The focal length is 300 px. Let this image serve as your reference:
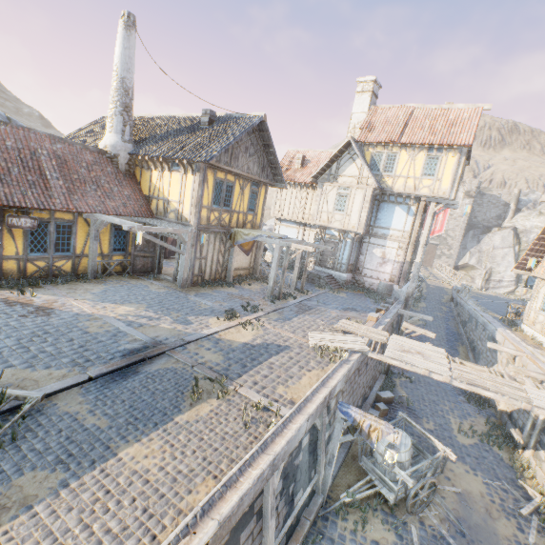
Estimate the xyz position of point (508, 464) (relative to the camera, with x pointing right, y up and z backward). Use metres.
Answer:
(8.82, -7.16, -11.30)

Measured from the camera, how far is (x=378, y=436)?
730 cm

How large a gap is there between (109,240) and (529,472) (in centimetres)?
1914

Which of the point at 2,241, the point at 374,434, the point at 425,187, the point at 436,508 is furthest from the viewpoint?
the point at 425,187

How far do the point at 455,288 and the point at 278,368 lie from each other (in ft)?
85.8

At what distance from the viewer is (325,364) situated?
9.42 metres

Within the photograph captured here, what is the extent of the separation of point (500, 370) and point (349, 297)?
8498mm

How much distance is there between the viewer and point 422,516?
853 cm

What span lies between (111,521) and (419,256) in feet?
65.9

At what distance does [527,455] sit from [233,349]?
12139 millimetres

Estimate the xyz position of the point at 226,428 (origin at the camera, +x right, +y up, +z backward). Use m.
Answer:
(-0.91, -3.08, -6.03)

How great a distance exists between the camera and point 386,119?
819 inches

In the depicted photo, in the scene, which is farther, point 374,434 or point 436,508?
point 436,508

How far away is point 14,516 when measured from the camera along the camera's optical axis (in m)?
3.86

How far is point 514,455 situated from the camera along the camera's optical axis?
11.7 m

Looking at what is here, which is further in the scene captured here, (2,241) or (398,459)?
(2,241)

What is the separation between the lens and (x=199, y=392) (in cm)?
672

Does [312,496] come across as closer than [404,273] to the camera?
Yes

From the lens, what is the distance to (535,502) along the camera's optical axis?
948cm

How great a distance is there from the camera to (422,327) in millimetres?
23556

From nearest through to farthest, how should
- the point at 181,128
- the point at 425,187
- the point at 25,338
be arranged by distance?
the point at 25,338, the point at 181,128, the point at 425,187

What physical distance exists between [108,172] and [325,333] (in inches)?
494

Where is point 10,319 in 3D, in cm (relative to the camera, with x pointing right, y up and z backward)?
(-748, -134, -876)
